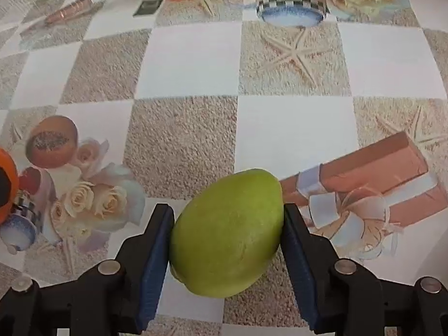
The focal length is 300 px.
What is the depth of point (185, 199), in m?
0.15
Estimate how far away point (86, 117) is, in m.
0.18
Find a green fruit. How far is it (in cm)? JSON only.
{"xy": [225, 236], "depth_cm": 9.2}
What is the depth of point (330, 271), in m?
0.07
